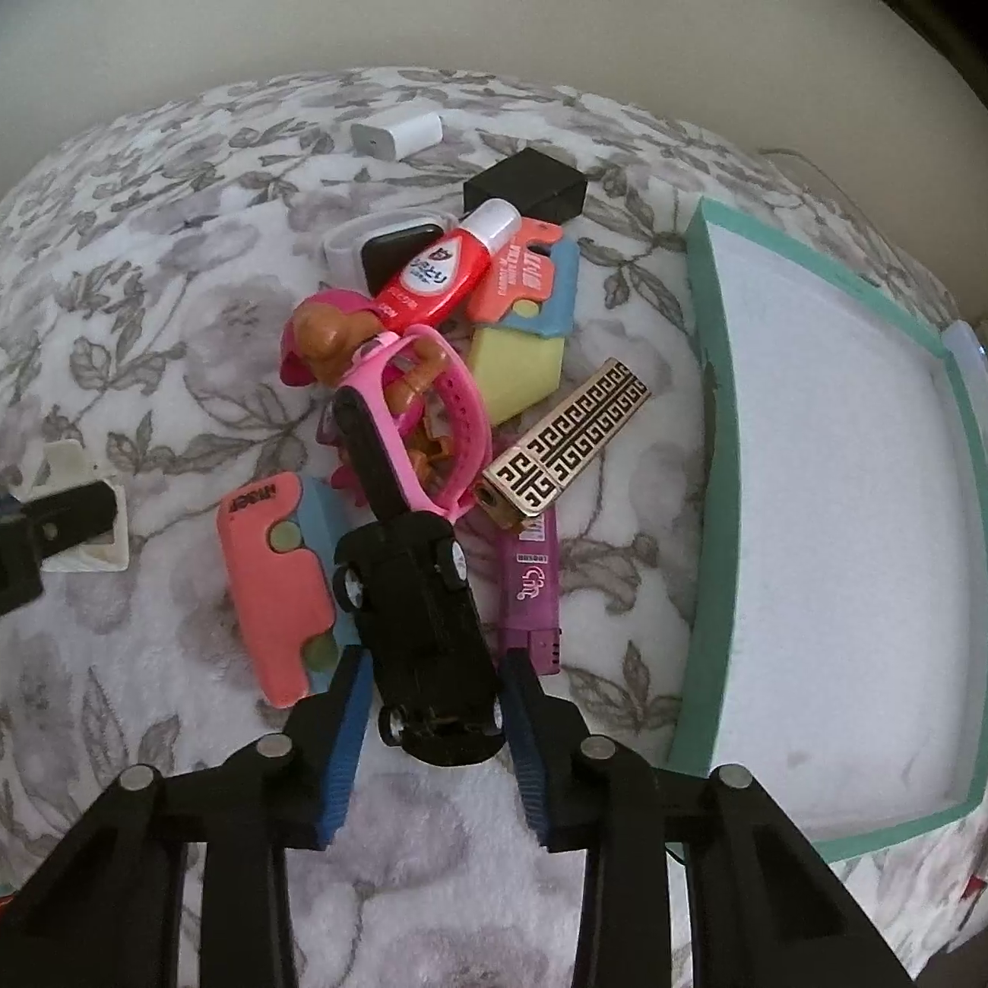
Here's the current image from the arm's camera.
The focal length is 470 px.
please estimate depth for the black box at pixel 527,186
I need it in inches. The black box at pixel 527,186 sits about 6.7 inches away.
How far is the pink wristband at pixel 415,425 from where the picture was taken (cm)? About 14.9 centimetres from the camera.
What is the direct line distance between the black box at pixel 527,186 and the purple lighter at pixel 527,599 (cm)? Estimated: 18.7 centimetres.
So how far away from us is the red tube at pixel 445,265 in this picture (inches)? Its depth is about 6.1 inches.
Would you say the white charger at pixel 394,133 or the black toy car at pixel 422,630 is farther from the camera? The white charger.
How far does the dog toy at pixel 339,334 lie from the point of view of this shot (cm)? Depth: 13.2 centimetres.
